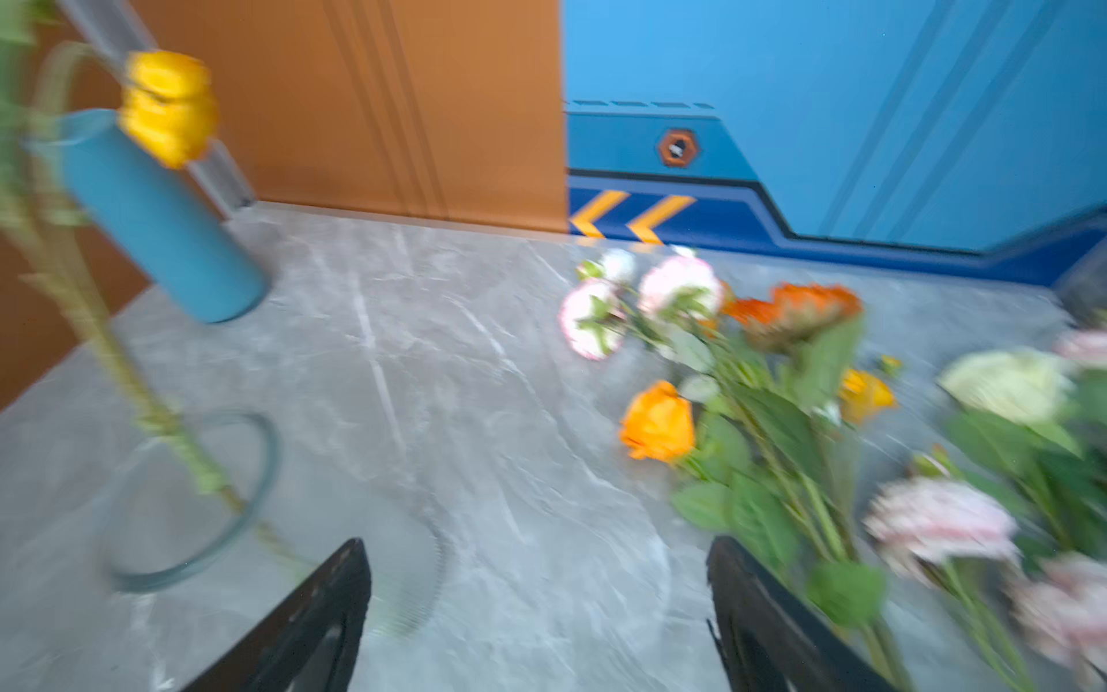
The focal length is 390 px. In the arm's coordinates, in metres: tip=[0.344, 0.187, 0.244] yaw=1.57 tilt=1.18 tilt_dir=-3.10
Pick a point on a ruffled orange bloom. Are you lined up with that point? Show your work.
Ruffled orange bloom: pixel (659, 433)
Going straight down, the gripper lands at: (570, 644)
Error right in the image ≈ 0.081 m
Error up in the image ≈ 0.126 m
Image right, in the arm's axes = (cos(yaw), sin(yaw)) = (cos(1.57), sin(1.57)) = (0.001, 1.000)
Image up, in the arm's axes = (-sin(yaw), cos(yaw)) = (-1.000, 0.001)
Move = error right × image right + error up × image up = 0.081 × (0.001, 1.000) + 0.126 × (-1.000, 0.001) = (-0.126, 0.081) m
Target = tip + move = (0.344, 0.187) + (-0.126, 0.081) = (0.218, 0.268) m
Distance to move = √((-0.126)² + 0.081²) = 0.150 m
Lined up (within 0.02 m)? 0.150 ≥ 0.02, so no
